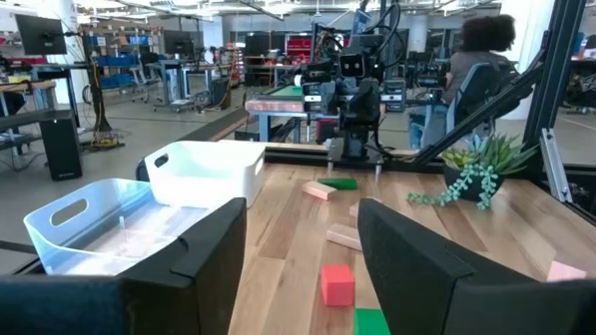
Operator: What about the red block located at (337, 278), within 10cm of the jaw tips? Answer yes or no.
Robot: No.
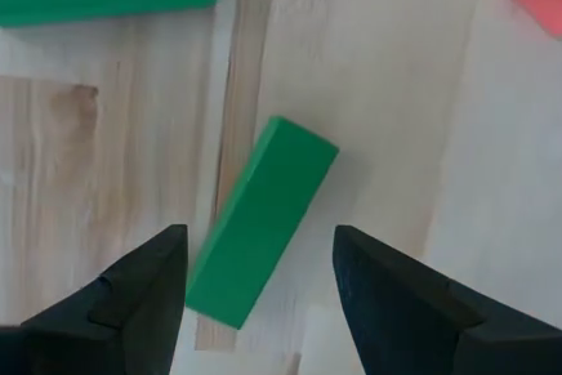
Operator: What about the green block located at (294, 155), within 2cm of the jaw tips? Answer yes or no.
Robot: No.
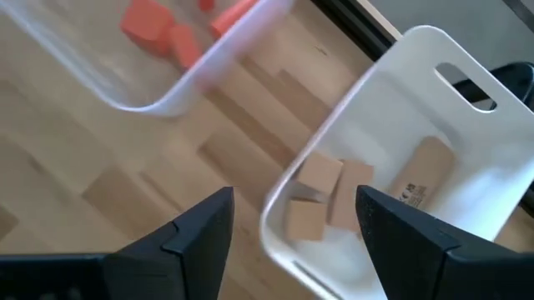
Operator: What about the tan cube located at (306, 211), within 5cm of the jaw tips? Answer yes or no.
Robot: No.
